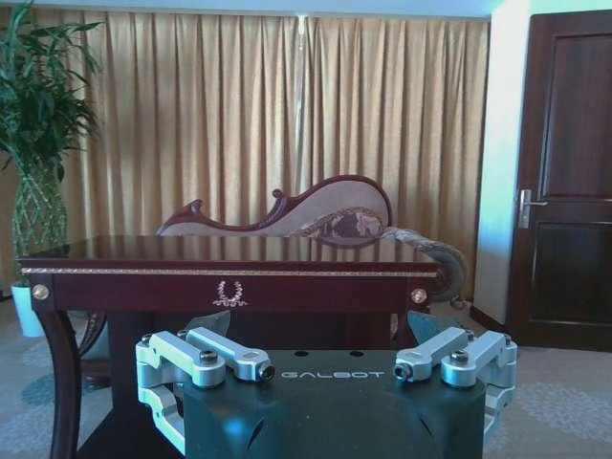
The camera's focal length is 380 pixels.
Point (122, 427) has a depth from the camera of 145 cm.
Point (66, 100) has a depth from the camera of 242 cm.
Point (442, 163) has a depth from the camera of 322 cm.
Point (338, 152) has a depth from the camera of 319 cm.
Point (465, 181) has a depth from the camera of 323 cm.
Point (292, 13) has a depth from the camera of 292 cm.
